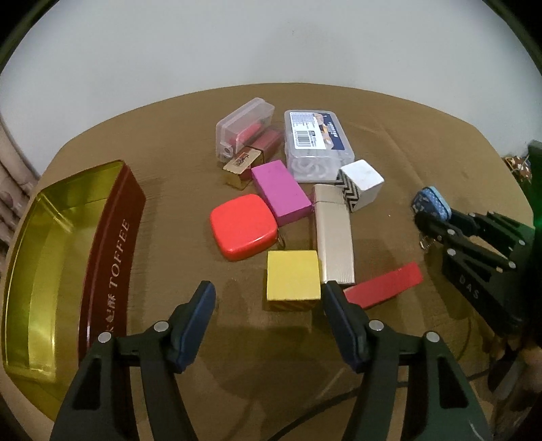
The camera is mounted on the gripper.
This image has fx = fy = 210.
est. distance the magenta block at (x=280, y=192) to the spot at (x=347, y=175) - 61 millimeters
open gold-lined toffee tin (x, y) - (x=111, y=244)
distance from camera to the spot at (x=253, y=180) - 201 millimeters
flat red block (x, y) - (x=386, y=285)
